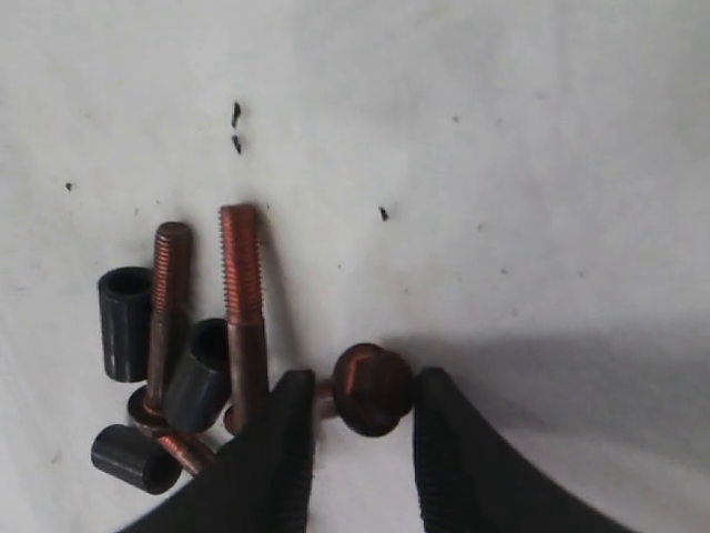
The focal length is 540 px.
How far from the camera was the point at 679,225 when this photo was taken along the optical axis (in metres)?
0.086

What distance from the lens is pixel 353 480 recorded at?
0.151 metres

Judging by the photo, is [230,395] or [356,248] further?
[230,395]

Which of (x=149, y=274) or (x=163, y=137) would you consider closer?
(x=163, y=137)

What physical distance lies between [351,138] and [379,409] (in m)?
0.058

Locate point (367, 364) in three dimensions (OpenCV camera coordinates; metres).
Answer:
(0.001, 0.027, 0.118)

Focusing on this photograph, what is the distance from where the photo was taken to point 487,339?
11.2cm

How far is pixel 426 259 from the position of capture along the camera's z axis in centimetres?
11.4

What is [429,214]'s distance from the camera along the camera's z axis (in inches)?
4.34

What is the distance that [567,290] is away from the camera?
9.9 cm

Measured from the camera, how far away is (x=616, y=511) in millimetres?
109

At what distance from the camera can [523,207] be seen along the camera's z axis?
99 millimetres

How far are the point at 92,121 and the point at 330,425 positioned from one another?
0.113m

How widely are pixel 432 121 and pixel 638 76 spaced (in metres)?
0.035

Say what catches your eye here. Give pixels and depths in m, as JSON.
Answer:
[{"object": "copper bolt", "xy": [372, 389], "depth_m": 0.117}]

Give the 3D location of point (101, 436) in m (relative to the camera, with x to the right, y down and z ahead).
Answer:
(-0.101, 0.076, 0.211)

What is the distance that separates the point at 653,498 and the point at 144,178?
147mm
